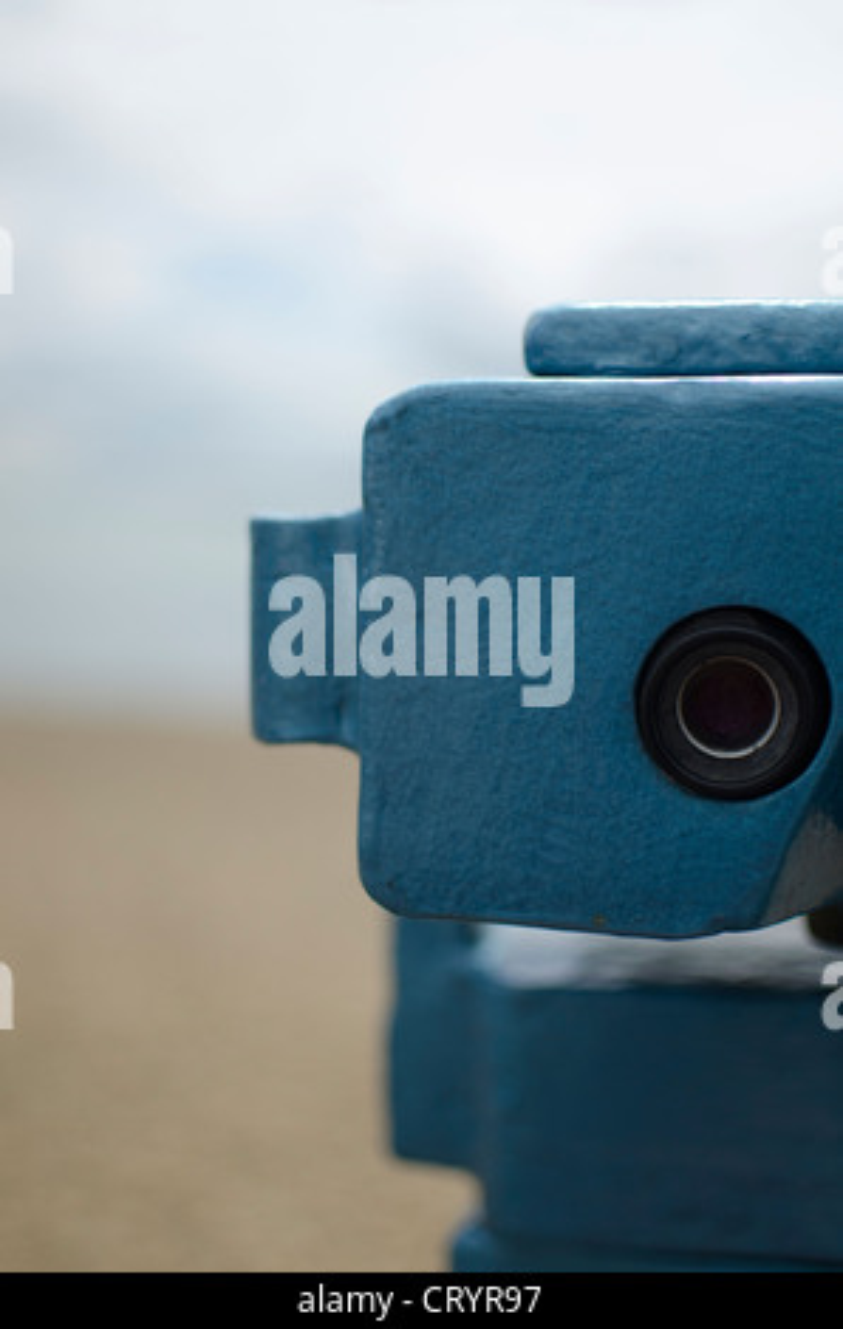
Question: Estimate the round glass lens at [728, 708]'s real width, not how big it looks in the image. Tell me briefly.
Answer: Around 2.4 centimeters, I'd say.

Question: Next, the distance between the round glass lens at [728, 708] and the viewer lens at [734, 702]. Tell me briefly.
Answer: ~0.2 centimeters

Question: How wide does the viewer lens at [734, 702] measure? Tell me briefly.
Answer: 4.5 centimeters

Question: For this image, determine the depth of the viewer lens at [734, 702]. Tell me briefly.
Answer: It's about 50.5 centimeters away.

